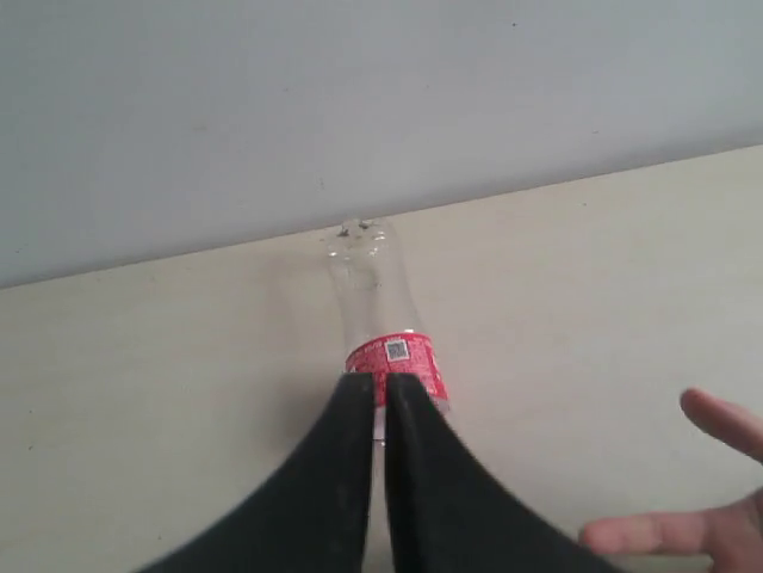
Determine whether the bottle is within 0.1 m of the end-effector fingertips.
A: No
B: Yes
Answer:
A
